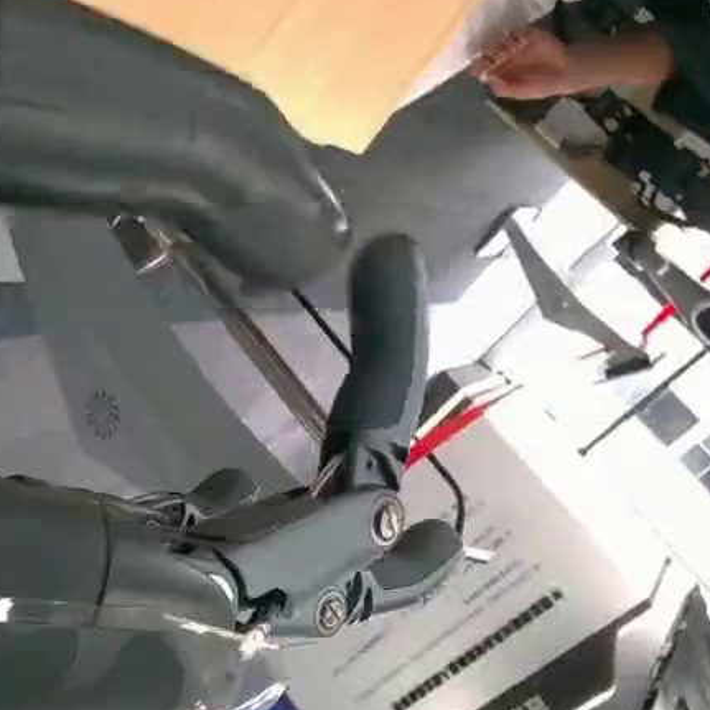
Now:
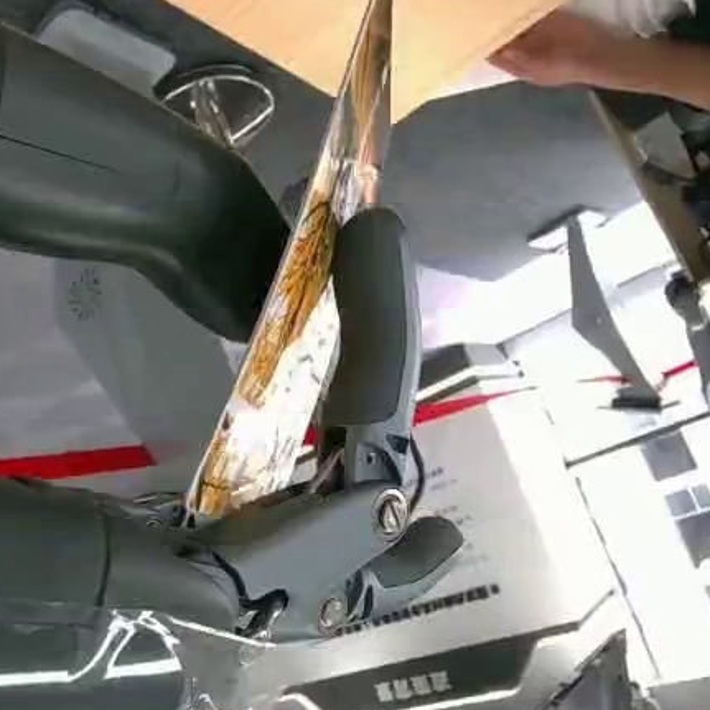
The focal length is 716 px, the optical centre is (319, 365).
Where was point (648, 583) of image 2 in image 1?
[698, 544]
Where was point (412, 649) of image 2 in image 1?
[499, 684]
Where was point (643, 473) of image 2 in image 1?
[652, 441]
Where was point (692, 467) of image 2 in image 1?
[695, 421]
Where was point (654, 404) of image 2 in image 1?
[645, 361]
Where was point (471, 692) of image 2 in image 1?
[570, 707]
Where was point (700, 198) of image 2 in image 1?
[622, 157]
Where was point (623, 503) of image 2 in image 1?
[645, 472]
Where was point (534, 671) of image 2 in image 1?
[624, 662]
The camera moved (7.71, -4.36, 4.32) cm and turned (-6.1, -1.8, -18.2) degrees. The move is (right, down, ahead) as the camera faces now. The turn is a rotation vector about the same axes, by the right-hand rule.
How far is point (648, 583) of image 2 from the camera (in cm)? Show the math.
Match in image 1: (698, 544)
Lens distortion: small
Without the rotation = (698, 544) rotated by (6.1, 1.8, 18.2) degrees = (653, 579)
Parallax in x = 653 - 648 = 5 px, too small to triangulate
Depth: about 557.0 cm
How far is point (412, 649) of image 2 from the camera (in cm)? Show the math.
Match in image 1: (499, 684)
Lens distortion: small
Without the rotation = (499, 684) rotated by (6.1, 1.8, 18.2) degrees = (421, 641)
Parallax in x = 421 - 412 = 9 px, too small to triangulate
Depth: about 565.2 cm
